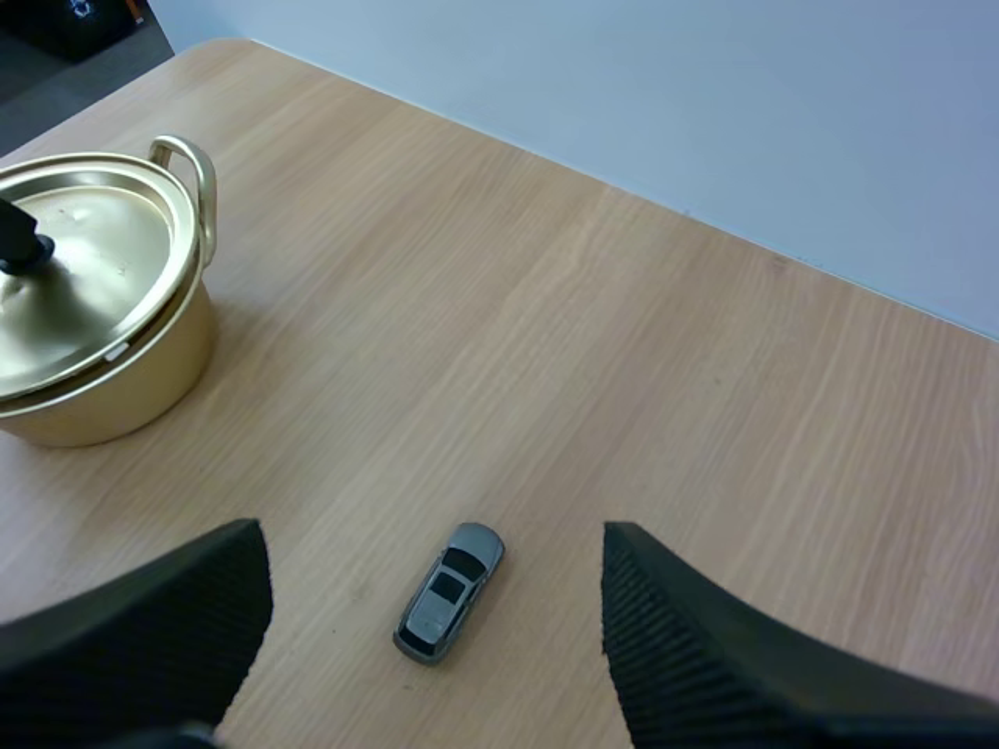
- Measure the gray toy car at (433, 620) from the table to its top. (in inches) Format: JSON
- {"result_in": 0.9}
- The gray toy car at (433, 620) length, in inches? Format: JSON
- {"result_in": 2.7}
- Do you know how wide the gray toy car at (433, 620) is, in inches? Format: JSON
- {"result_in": 0.9}
